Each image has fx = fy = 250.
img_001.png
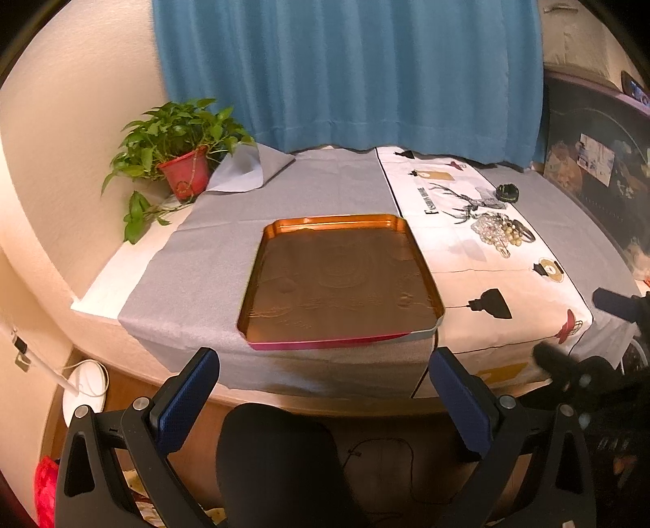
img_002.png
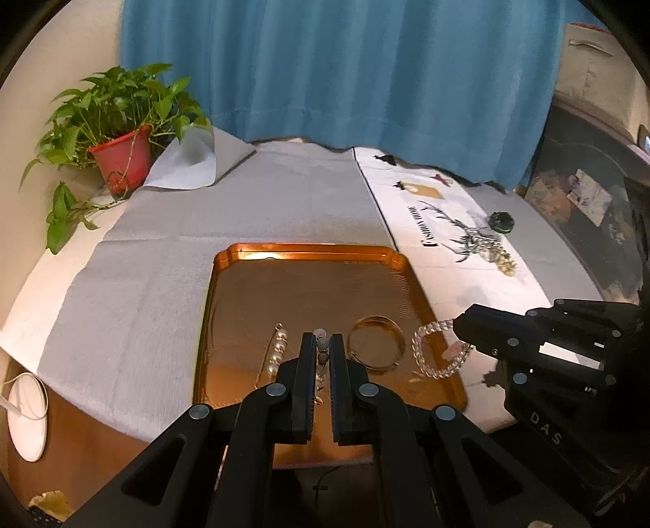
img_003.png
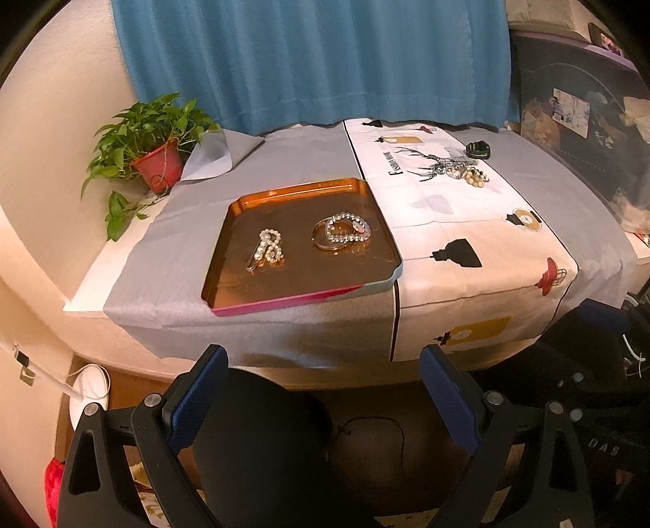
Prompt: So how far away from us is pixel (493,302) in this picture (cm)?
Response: Around 27 cm.

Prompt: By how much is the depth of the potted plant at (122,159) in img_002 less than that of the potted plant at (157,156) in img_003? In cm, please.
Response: 17 cm.

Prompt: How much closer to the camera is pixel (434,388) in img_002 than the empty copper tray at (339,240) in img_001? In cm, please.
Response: 20 cm.

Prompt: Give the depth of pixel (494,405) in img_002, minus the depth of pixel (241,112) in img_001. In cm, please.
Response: -43 cm.

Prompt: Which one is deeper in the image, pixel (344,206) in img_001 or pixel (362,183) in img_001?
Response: Pixel (362,183) in img_001.

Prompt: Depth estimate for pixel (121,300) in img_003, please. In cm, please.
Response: Around 34 cm.

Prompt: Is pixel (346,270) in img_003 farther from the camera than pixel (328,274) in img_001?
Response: No.

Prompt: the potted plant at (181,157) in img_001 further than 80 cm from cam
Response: No.

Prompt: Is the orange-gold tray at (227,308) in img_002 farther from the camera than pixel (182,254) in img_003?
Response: No.

